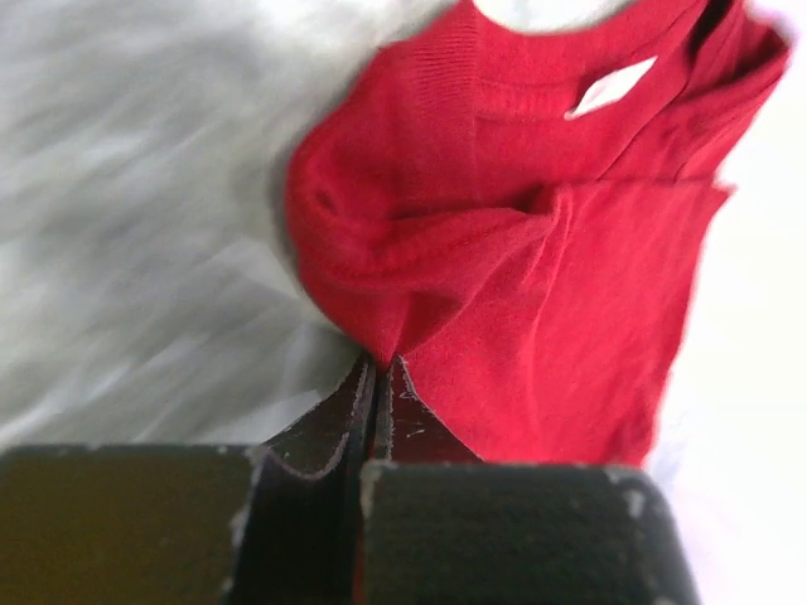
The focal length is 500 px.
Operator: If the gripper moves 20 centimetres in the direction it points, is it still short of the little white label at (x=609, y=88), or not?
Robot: nope
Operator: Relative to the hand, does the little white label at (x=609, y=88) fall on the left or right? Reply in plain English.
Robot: It's right for the little white label at (x=609, y=88).
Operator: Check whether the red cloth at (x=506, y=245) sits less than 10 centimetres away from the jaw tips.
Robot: yep
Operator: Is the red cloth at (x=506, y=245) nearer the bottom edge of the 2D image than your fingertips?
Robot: Nope.
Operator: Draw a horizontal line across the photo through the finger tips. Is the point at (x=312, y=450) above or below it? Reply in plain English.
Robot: The point at (x=312, y=450) appears below the finger tips in the photo.
